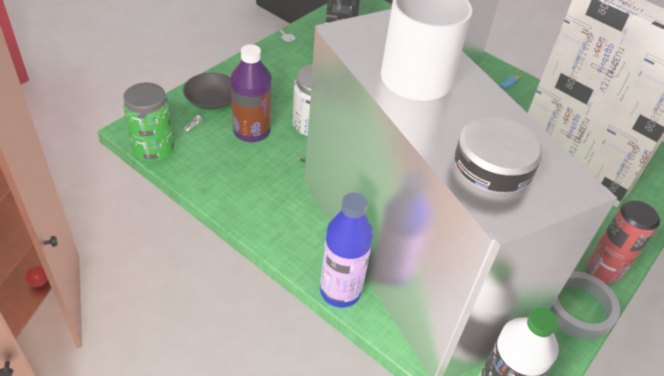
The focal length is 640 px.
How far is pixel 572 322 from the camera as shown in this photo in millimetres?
868

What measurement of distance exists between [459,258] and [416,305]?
148 millimetres

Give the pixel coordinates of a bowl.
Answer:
(208, 90)

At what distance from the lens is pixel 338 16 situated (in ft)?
4.105

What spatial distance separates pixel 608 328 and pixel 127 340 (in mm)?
1403

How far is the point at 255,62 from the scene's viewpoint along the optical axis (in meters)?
0.996

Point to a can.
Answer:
(498, 154)

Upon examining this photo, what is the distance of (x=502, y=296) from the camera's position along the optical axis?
2.301ft

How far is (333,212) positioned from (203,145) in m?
0.271

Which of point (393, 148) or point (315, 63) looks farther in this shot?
point (315, 63)

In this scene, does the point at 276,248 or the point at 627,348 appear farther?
the point at 627,348

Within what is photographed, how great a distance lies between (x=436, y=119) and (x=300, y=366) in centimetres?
128.2

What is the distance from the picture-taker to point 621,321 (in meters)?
2.036

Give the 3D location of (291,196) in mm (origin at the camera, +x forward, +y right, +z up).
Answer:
(1016, -64, -13)

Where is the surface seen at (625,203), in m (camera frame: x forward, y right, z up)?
(0.878, 0.402, -0.021)

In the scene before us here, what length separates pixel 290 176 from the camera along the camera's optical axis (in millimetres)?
1045

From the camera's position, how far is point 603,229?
1.020 meters

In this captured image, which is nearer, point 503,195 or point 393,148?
point 503,195

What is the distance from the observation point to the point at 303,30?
1335 mm
